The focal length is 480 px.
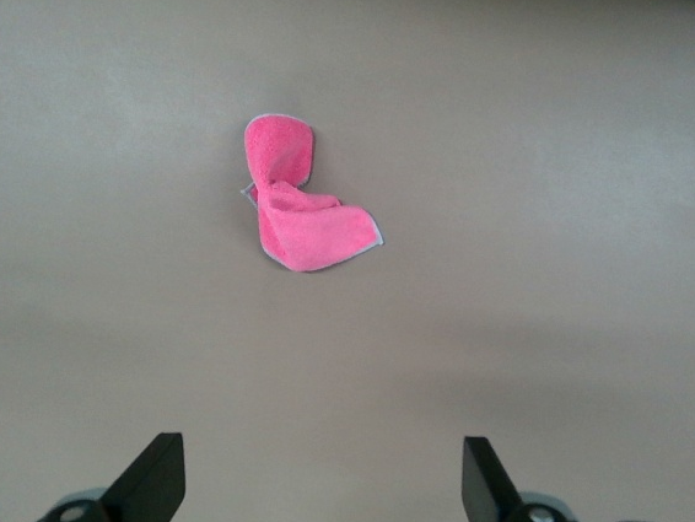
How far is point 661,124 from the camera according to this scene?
1.771ft

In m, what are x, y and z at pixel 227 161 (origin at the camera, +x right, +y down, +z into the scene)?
(-0.136, -0.113, 0.545)

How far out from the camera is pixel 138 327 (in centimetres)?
57.0

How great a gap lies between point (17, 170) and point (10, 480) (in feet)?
1.265

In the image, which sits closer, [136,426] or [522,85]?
[522,85]

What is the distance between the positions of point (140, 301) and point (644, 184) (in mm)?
610

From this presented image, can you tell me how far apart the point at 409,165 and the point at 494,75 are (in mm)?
137

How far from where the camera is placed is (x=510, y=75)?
533mm

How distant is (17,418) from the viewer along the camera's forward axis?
584mm

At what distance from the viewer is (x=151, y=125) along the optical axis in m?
0.539

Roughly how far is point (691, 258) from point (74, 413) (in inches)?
30.62

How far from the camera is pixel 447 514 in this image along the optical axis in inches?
23.74

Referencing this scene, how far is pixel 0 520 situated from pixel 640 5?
3.230 ft

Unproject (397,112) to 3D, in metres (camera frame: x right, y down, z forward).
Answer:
(0.056, -0.167, 0.538)

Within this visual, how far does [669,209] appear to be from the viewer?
0.552m

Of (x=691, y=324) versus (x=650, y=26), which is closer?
(x=650, y=26)

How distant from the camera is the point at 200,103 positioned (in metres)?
0.536

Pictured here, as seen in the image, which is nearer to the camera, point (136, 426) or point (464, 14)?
point (464, 14)

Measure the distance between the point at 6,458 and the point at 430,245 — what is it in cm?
58.7

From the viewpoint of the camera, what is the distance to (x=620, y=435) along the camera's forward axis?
1.934 feet

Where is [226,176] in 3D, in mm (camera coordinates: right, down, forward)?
(-138, -96, 547)
